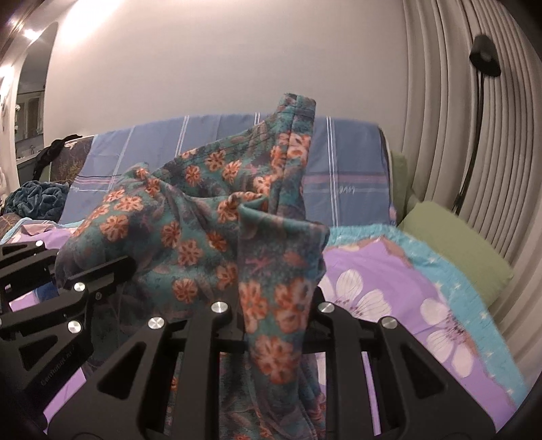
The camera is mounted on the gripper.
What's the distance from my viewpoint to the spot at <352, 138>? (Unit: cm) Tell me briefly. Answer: It's 78.2 cm away.
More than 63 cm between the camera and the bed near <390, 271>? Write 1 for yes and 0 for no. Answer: 0
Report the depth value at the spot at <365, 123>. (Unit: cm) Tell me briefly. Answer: Roughly 79.5 cm.
